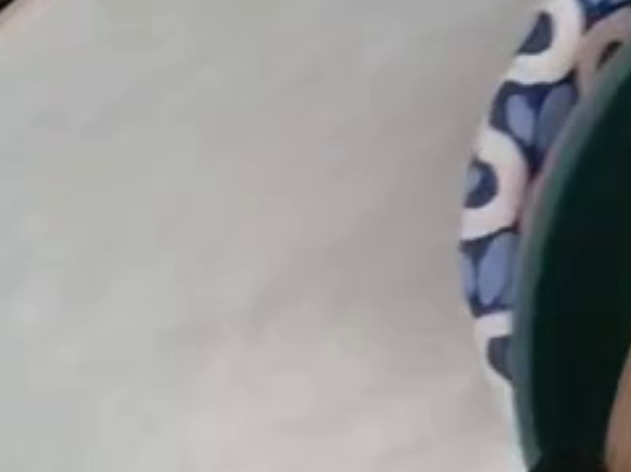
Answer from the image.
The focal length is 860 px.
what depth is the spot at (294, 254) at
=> Approx. 27.3 centimetres
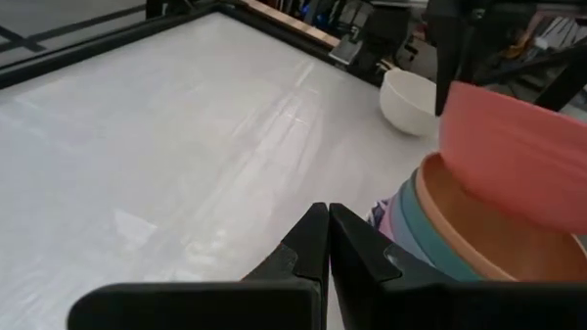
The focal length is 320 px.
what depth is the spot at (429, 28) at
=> Approx. 25.1 centimetres
